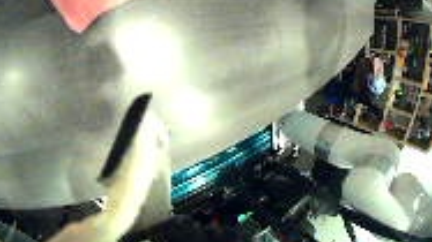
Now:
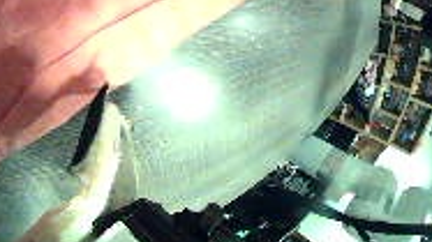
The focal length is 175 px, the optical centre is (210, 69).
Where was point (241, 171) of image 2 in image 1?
[225, 112]
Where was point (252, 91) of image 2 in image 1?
[224, 32]
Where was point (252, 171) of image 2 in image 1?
[238, 118]
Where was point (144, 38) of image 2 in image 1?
out of view
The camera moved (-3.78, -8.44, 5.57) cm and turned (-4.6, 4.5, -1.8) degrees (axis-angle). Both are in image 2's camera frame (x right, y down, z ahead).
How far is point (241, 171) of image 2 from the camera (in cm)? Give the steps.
Same point in image 1: (225, 112)
Lens distortion: too large to triangulate
Depth ≈ 19.6 cm
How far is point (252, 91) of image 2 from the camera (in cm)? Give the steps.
Same point in image 1: (224, 32)
Lens distortion: small
Corrected for the turn = (224, 32) rotated by (4.6, -4.5, 1.8) degrees = (212, 17)
Parallax in y = 17 - 91 = -74 px
Pixels from centre = 17 - 69 = -52 px
Depth = (focal length · move down - pixels from centre · move ahead) / parallax = (175 · (-8.44) - (-52) · 5.57) / (-74) = (-1477 - (-289.64)) / (-74) = -1187.36 / (-74) = 16.0 cm
